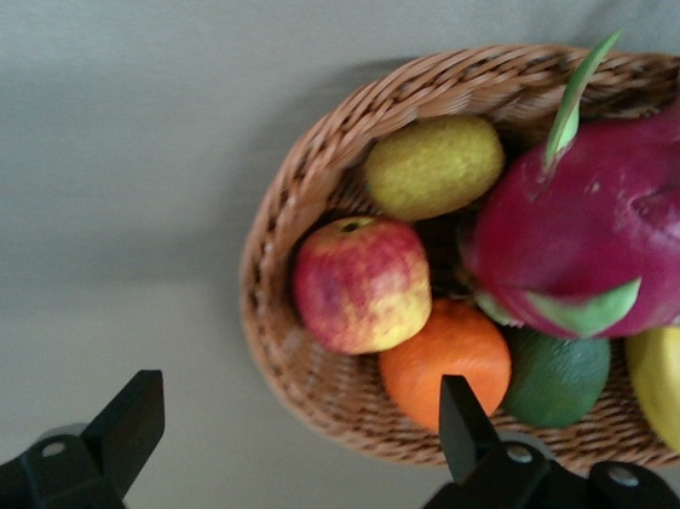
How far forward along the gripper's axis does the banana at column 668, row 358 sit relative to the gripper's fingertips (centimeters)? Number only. 7.1
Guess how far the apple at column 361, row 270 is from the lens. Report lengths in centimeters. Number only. 21.6
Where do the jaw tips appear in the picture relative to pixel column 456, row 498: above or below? above
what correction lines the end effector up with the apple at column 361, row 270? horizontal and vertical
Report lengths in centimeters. right by 2.4 / up by 3.6
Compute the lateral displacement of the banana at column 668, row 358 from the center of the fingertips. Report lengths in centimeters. right by 18.1
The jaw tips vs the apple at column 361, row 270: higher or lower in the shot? lower
